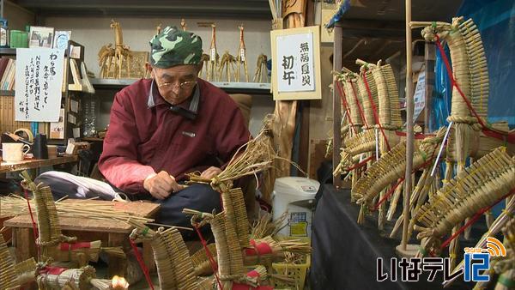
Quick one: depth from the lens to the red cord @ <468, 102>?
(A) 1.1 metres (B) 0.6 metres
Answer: A
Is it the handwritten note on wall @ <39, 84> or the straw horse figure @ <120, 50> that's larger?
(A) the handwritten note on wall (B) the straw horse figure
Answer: A
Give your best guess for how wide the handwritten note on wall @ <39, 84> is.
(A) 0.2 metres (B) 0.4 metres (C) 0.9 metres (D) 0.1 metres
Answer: A
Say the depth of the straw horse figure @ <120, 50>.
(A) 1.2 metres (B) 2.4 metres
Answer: B
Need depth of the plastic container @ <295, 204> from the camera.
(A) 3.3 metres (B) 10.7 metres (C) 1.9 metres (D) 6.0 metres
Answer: C
